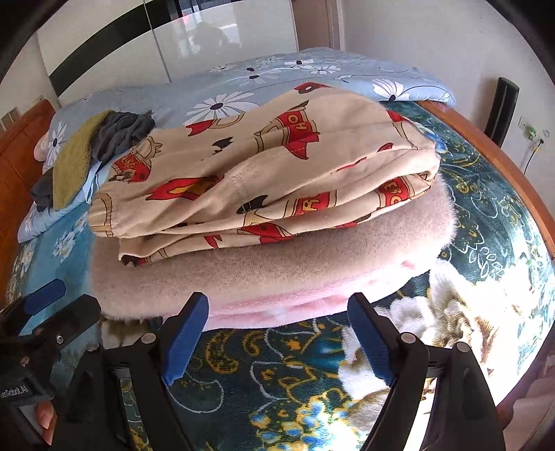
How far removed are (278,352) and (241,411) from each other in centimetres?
7.7

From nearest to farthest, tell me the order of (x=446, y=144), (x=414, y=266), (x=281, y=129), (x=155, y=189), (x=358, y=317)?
(x=358, y=317) < (x=155, y=189) < (x=281, y=129) < (x=414, y=266) < (x=446, y=144)

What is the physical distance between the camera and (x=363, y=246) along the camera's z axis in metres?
0.144

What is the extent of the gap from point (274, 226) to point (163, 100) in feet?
3.263

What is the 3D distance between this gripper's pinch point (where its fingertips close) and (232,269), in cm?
4.0

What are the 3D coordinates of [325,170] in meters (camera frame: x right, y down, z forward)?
(0.029, -0.041, 0.122)

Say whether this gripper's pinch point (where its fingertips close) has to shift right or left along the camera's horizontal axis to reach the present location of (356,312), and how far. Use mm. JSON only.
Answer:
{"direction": "right", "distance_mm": 39}

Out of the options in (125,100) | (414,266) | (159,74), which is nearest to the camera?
(414,266)

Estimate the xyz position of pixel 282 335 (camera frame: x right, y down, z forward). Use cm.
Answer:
(0.6, 9.9, 20.1)

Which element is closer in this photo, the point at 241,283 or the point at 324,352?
the point at 241,283

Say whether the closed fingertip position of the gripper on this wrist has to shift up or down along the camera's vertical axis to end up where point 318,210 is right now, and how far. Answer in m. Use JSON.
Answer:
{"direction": "up", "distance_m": 0.054}

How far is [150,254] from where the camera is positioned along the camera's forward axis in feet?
0.459

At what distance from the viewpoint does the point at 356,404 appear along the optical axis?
0.488 ft

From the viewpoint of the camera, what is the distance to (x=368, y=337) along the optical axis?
0.082 metres

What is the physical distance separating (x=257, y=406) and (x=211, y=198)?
0.196 meters

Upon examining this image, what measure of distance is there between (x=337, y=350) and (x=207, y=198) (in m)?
0.179

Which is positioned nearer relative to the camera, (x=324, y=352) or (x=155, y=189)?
(x=155, y=189)

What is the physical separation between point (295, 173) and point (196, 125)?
13.3 cm

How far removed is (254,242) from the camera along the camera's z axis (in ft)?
0.467

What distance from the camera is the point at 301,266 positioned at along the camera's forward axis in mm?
148

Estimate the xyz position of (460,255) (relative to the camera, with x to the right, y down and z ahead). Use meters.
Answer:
(0.239, 0.021, 0.202)

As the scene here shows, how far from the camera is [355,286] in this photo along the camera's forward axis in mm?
186

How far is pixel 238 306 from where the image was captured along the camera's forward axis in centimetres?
18.1

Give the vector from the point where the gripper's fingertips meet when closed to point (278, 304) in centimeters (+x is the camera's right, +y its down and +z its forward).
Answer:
(0.0, 2.2, 5.3)

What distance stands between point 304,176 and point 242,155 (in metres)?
0.045

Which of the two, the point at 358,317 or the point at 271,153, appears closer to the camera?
the point at 358,317

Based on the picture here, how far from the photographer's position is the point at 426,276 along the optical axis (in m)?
0.202
